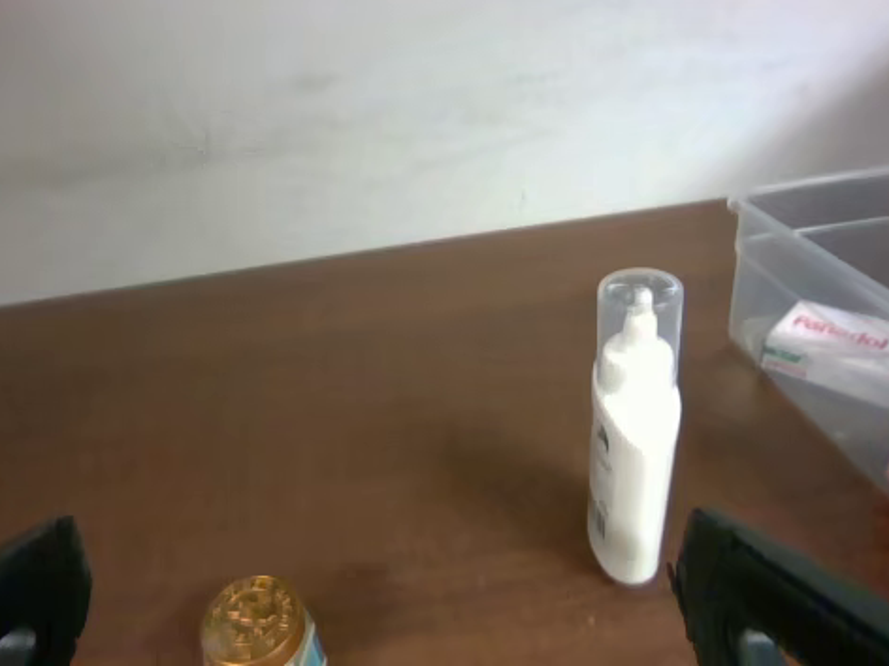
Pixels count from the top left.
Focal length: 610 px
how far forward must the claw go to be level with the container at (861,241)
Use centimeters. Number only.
31.3

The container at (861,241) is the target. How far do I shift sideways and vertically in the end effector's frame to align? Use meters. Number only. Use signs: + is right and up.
[0.313, -0.051]

